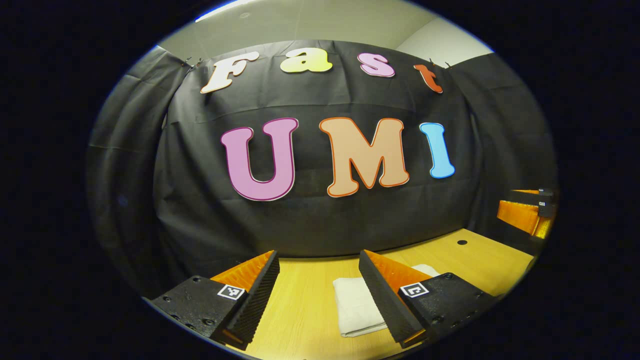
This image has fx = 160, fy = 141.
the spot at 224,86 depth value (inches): 21
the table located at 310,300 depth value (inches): 14
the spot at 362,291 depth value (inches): 15
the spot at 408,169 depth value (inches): 22
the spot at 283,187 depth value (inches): 22
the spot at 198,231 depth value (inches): 22
